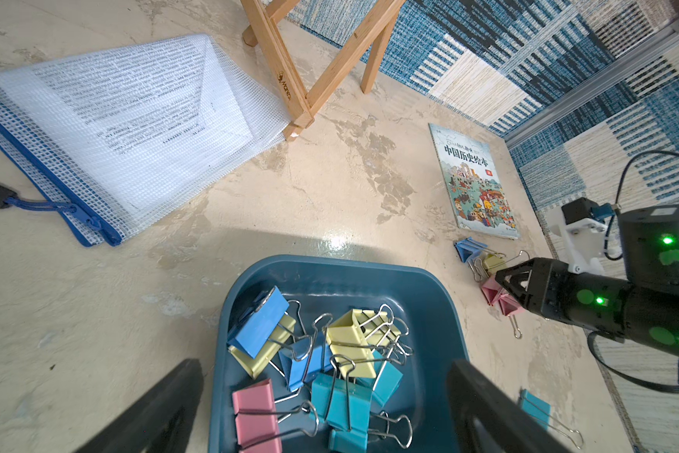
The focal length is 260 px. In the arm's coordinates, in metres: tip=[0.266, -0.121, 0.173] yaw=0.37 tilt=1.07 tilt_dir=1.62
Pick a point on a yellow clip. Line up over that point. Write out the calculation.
Yellow clip: pixel (343, 332)
Spot straight below the gripper: (235, 376)
Error right in the image ~ 0.081 m
Error up in the image ~ 0.033 m
Image right, in the arm's axes = (cos(yaw), sin(yaw)) = (cos(0.37), sin(0.37)) = (0.932, 0.362)
Image up, in the arm's axes = (-sin(yaw), cos(yaw)) = (-0.362, 0.932)
Move = error right * image right + error up * image up = 0.081 * (0.932, 0.362) + 0.033 * (-0.362, 0.932) = (0.064, 0.060) m
Target = tip + move = (0.266, -0.121) + (0.064, 0.060) = (0.330, -0.061) m
Distance to move = sqrt(0.064**2 + 0.060**2) = 0.088 m
Lined up to begin with (within 0.02 m)? 0.088 >= 0.02, so no
